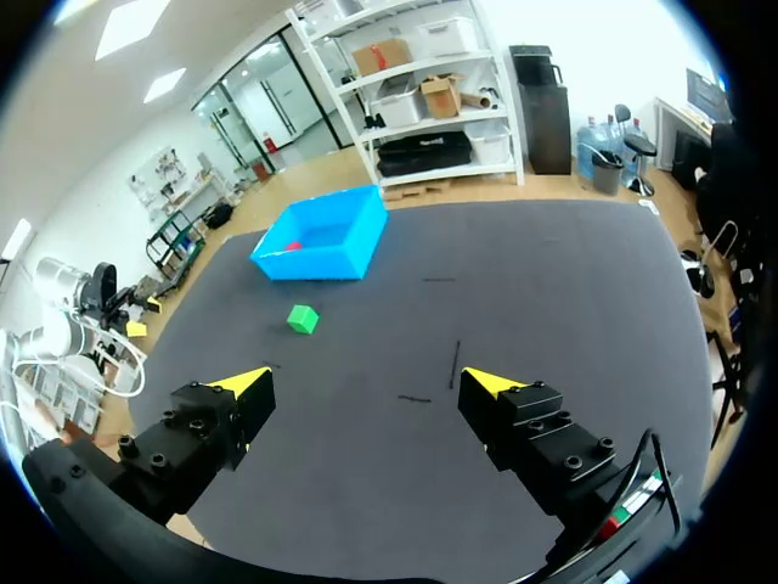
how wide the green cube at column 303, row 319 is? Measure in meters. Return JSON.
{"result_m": 0.046}
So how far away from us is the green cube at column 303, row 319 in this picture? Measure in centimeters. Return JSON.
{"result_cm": 35.8}
